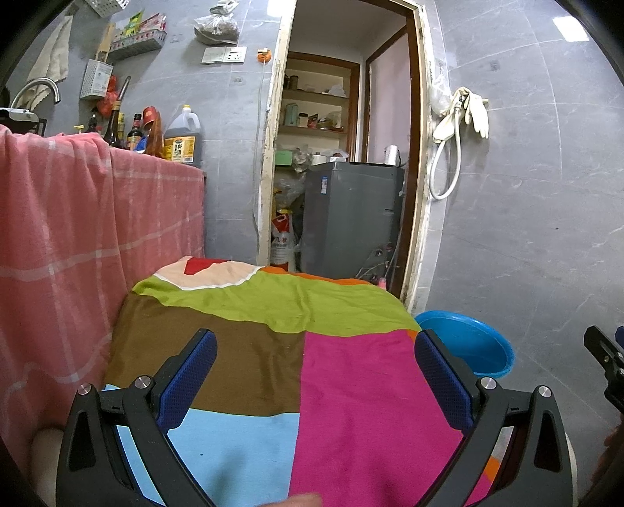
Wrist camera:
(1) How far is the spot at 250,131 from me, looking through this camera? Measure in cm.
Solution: 76 cm
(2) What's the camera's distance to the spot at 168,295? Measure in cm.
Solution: 31 cm
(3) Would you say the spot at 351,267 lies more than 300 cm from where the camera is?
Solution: Nope
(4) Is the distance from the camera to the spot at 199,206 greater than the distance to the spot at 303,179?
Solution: Nope
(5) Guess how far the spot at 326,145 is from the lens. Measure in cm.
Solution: 210 cm
